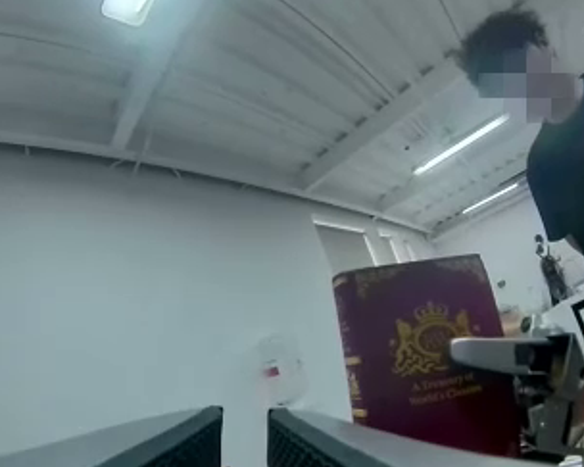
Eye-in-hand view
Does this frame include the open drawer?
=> no
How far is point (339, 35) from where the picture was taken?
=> 170 cm
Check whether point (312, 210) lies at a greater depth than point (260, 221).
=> yes
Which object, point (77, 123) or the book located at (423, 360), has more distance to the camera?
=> point (77, 123)
